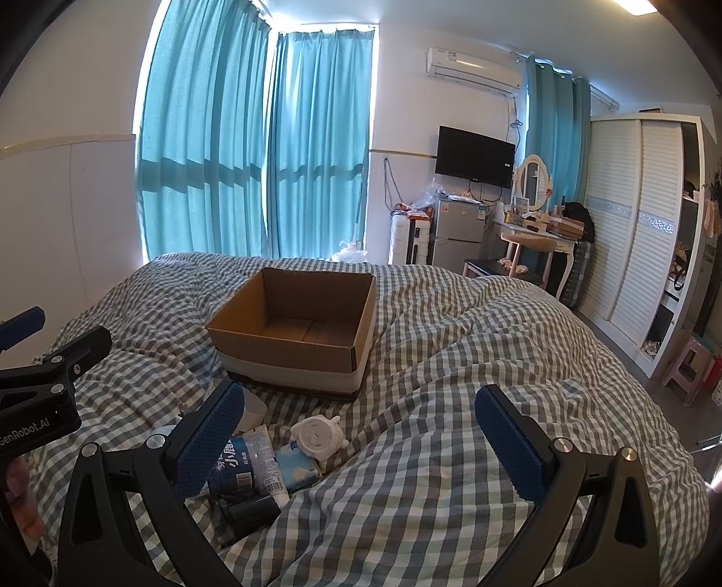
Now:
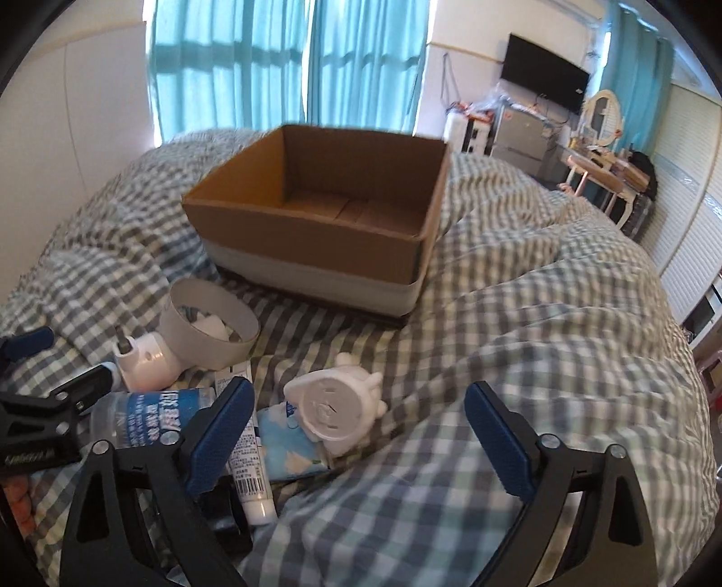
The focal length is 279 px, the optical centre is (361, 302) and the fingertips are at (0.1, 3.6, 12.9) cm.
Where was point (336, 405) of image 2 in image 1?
[318, 433]
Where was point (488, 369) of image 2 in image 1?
[402, 410]
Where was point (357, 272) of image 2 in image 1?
[321, 369]
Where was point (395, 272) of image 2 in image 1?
[342, 368]
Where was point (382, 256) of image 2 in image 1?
[334, 358]
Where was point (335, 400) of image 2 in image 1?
[317, 430]
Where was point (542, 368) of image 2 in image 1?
[433, 403]
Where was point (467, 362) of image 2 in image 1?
[390, 409]
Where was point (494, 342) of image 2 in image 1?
[406, 396]
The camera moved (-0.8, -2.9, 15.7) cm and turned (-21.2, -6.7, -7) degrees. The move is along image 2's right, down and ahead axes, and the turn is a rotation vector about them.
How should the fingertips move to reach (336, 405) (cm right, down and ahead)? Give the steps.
Match in image 1: (318, 433)
Lens distortion: too large to triangulate
Depth by eye ≈ 14.0 cm
Right of the camera ≈ -1.3 cm
Down from the camera ≈ 5.4 cm
From the fingertips = (right, down, depth) - fingertips = (-1.3, 5.4, 14.0) - (0.1, 3.6, 12.9) = (-1.4, 1.8, 1.1) cm
Between the fingers? no
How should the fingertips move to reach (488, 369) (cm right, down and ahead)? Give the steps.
Match in image 1: (402, 410)
Lens distortion: too large to triangulate
Depth by eye ≈ 16.8 cm
Right of the camera ≈ 8.4 cm
Down from the camera ≈ 4.4 cm
From the fingertips = (right, down, depth) - fingertips = (8.4, 4.4, 16.8) - (0.1, 3.6, 12.9) = (8.3, 0.8, 3.9) cm
Between the fingers? no
